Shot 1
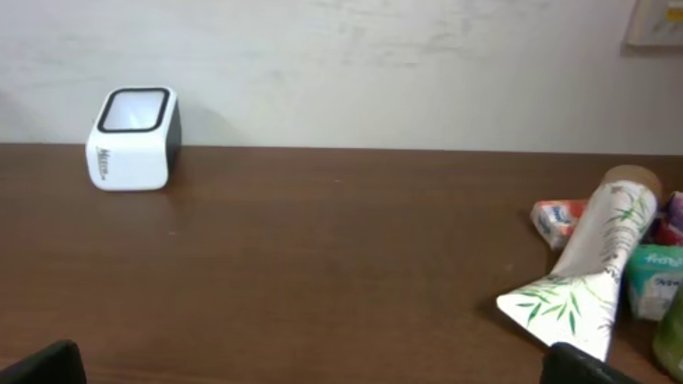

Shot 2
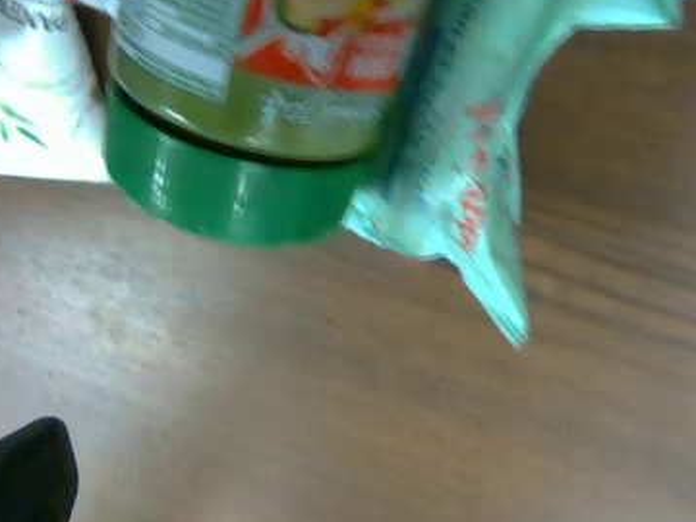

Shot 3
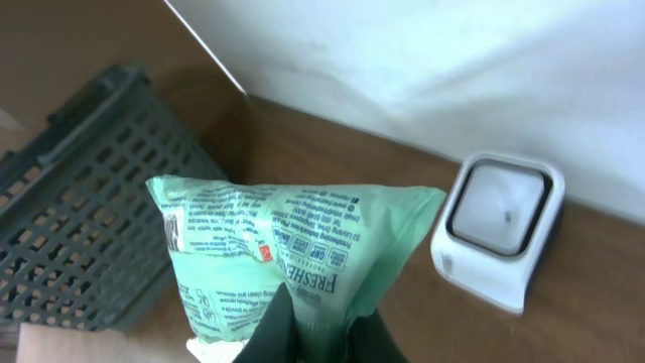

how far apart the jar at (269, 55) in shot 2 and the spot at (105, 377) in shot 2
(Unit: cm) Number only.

23.1

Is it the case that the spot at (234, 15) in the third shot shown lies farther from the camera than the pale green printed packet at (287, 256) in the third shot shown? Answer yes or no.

yes

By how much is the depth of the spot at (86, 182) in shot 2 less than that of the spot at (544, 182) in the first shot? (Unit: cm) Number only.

29.6

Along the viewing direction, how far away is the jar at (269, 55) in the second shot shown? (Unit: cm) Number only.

12.2

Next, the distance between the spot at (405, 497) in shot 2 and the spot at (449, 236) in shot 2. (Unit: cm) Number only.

15.1

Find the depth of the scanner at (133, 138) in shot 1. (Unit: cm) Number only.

49.2

